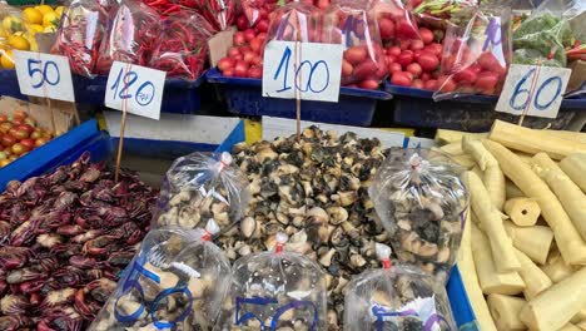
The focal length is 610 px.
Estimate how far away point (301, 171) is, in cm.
106.0
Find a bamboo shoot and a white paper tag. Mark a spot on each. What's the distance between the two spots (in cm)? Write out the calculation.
Bamboo shoot: pixel (491, 225), depth ≈ 103.6 cm
White paper tag: pixel (302, 70), depth ≈ 120.0 cm
Gap in the image plane ≈ 43.1 cm
Depth gap = 120.0 - 103.6 = 16.4 cm
Distance = √(gap in the image plane² + depth gap²) = √(43.1² + 16.4²) = 46.1 cm
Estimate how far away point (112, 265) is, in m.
1.082
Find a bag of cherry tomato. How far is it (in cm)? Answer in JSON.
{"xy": [476, 54], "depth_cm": 126.8}
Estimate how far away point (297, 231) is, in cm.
99.0
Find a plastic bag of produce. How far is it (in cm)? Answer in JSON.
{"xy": [422, 207], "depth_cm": 96.5}
